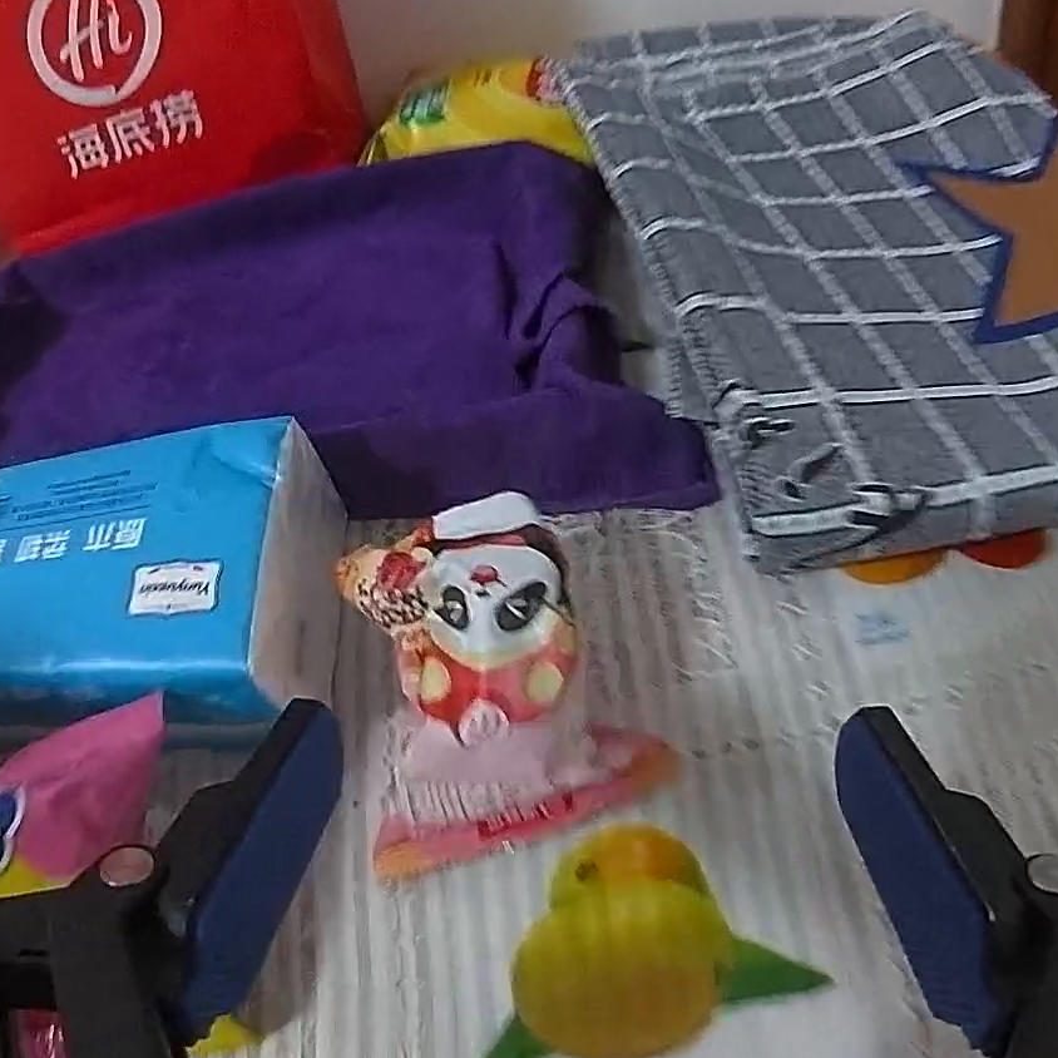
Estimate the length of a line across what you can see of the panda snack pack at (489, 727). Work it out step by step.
Real size ≈ 8.4 cm
Opposite edges: (408, 535), (535, 837)
Apparent size = sqrt((535 - 408)^2 + (837 - 535)^2) = 328 px
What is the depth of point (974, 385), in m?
0.249
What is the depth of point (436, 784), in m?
0.169
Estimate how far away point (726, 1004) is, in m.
0.156
